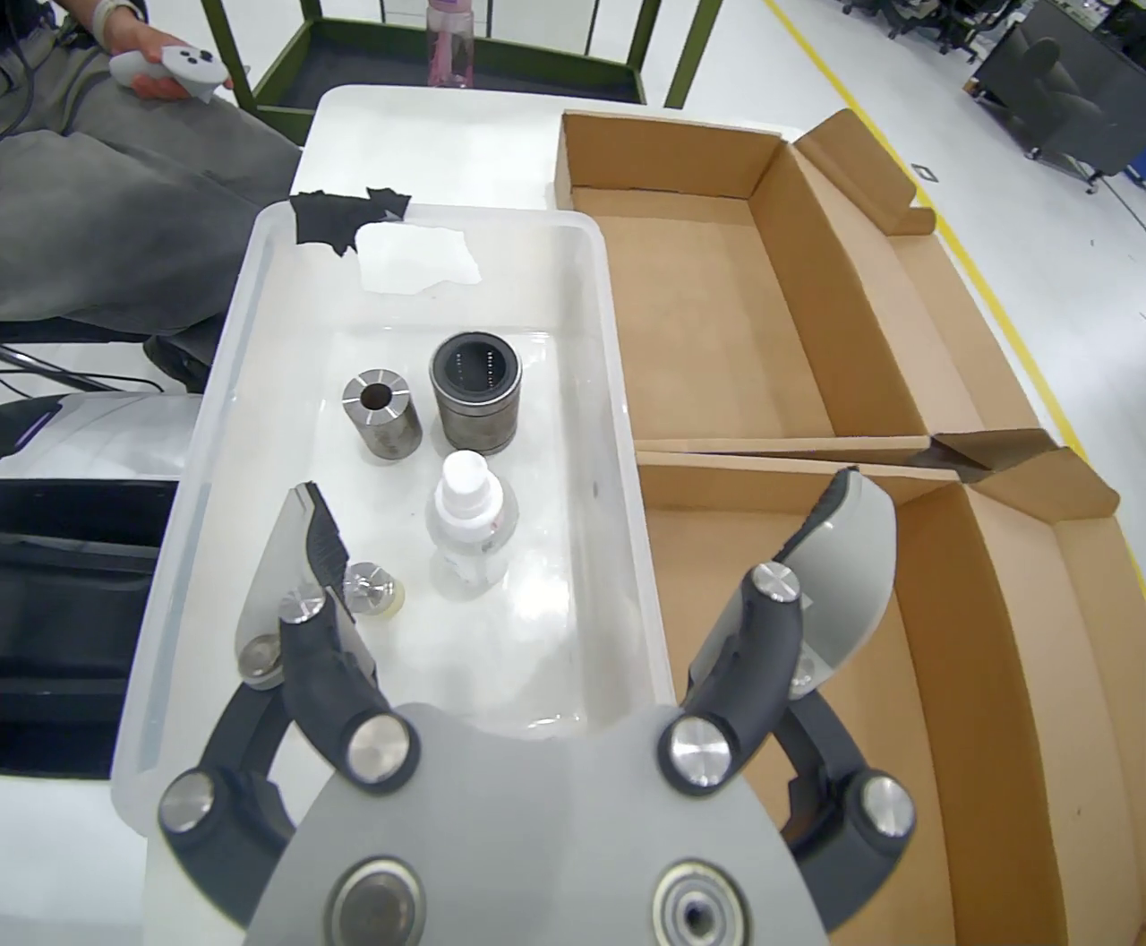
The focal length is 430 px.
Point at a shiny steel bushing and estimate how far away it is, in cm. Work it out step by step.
Location: (376, 399)
Opposite edges: (361, 373), (410, 452)
Apparent size = sqrt((410 - 361)**2 + (452 - 373)**2) = 93 px
True size ~ 5.8 cm
Depth = focal length * true size / apparent size = 430 * 5.8 / 93 = 26.8 cm
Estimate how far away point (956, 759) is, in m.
0.232
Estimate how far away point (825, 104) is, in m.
1.919
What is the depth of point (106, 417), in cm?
50.3
